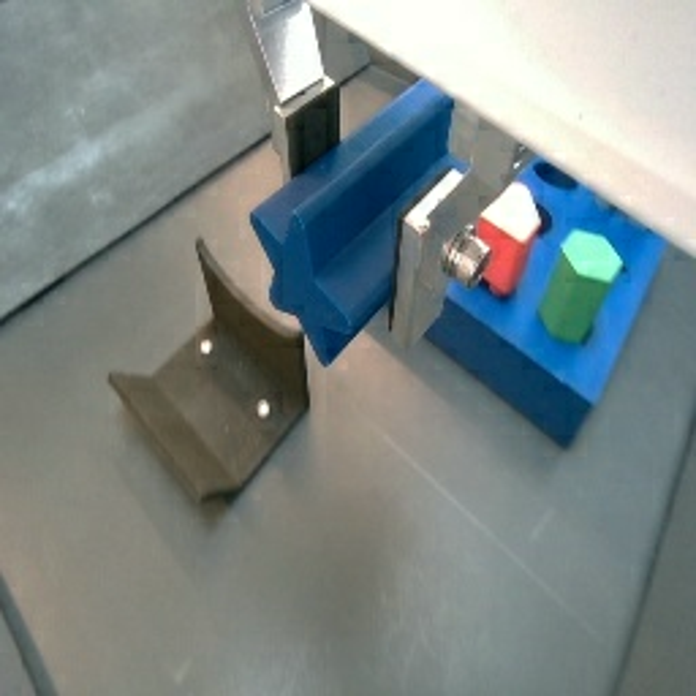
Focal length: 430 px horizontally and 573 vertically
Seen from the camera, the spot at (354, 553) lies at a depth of three hundred one millimetres.
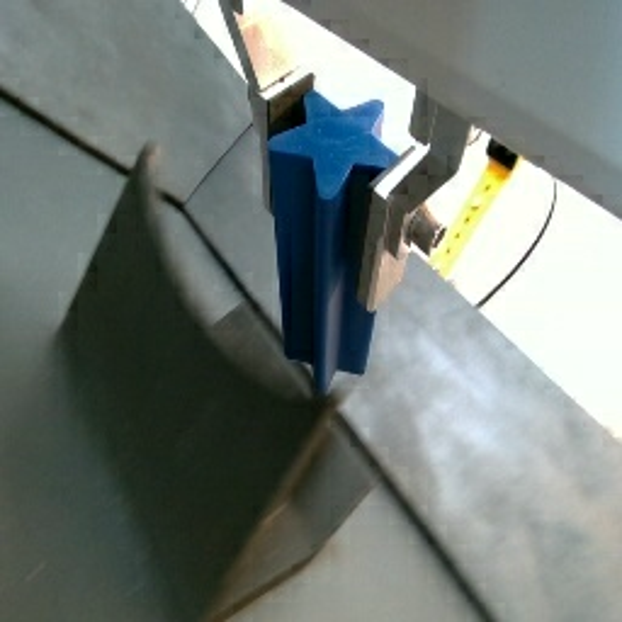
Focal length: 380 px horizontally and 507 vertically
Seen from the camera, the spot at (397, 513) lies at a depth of two hundred ninety-four millimetres.
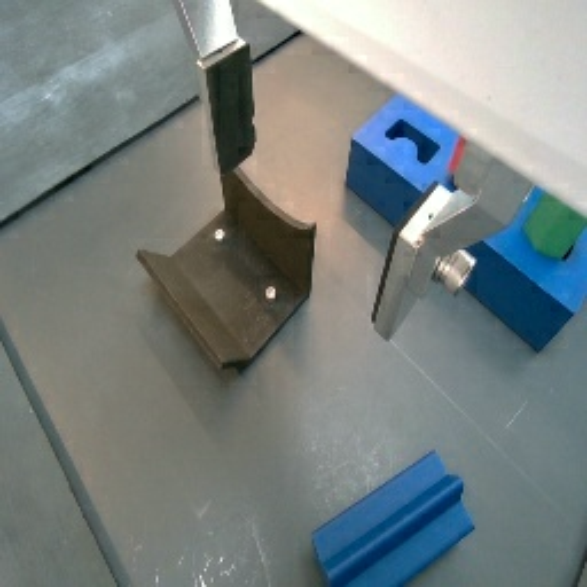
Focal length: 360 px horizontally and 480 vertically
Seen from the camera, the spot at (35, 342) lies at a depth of three hundred twenty-one millimetres.
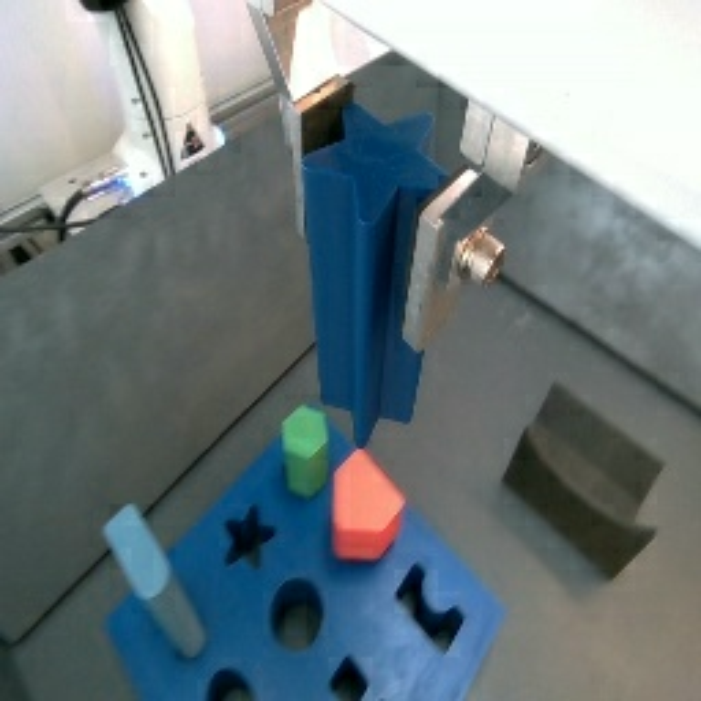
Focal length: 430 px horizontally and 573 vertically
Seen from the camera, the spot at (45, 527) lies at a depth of three hundred eighty-one millimetres.
